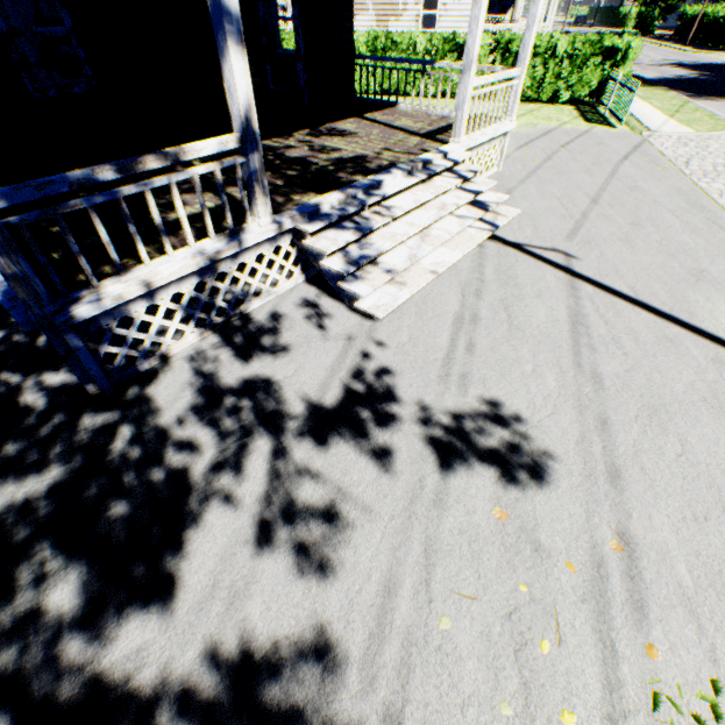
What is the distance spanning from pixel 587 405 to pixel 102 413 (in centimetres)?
511

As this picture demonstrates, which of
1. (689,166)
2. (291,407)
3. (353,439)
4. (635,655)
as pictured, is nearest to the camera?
(635,655)

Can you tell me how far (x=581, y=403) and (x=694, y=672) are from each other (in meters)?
2.25

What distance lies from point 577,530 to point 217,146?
4.91 metres

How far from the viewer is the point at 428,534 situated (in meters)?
3.01

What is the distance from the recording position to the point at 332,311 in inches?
204

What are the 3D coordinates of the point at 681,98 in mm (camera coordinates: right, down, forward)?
(14240, -11804, 16778)

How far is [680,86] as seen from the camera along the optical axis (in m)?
19.9

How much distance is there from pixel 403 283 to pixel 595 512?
3.56 metres

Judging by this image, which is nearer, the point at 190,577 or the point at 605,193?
the point at 190,577

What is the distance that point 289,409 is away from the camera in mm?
3932

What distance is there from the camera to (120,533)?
2.99 m

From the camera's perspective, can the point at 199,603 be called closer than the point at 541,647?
No

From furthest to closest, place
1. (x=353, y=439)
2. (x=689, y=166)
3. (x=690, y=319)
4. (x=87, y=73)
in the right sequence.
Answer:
(x=689, y=166) > (x=87, y=73) > (x=690, y=319) > (x=353, y=439)

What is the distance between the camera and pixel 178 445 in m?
3.60

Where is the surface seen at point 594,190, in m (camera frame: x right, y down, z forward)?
(5.36, -3.99, 8.68)

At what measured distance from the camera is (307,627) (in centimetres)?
255

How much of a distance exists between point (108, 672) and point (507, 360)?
4.47 m

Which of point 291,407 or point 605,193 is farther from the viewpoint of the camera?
point 605,193

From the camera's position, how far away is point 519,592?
2.72 m

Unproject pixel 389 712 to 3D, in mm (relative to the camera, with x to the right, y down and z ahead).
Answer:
(161, 2116, 2248)

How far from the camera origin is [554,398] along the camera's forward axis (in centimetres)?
407

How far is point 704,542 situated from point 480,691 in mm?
2188
